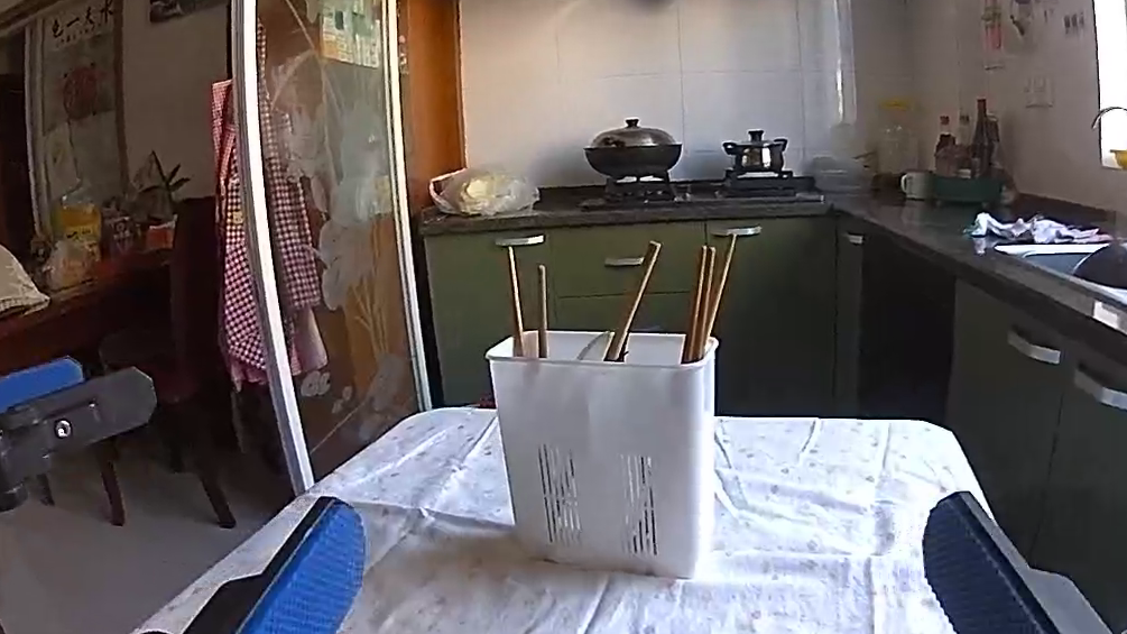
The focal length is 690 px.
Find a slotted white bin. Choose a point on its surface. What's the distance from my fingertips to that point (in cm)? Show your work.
Where the fingertips would meet: at (641, 507), depth ≈ 12.9 cm
Slotted white bin: at (607, 448), depth ≈ 43.4 cm
Forward = object depth - fingertip depth = 43.4 - 12.9 = 30.5 cm
Right of the fingertips ≈ -1.9 cm
Down from the fingertips ≈ 4.7 cm
Distance = √(forward² + right² + down²) = √(30.5² + (-1.9)² + 4.7²) = 30.9 cm
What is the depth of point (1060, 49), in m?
1.496
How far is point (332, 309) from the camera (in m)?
1.552
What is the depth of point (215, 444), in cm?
226.1
